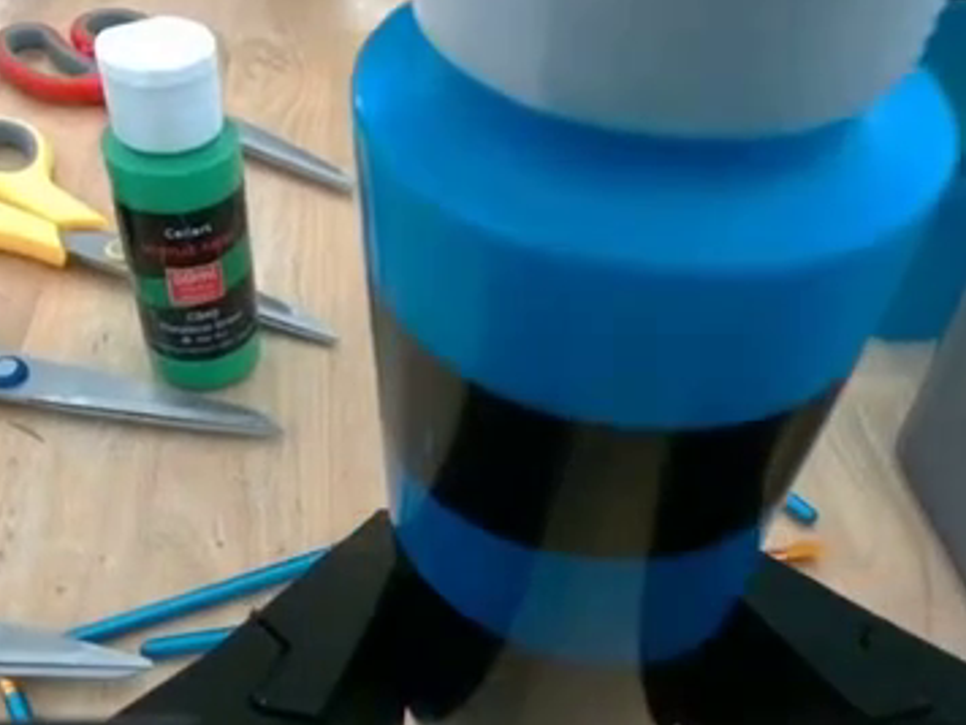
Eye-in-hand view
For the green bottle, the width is 0.031 m.
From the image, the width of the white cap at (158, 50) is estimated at 0.025 m.
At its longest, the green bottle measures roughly 0.098 m.
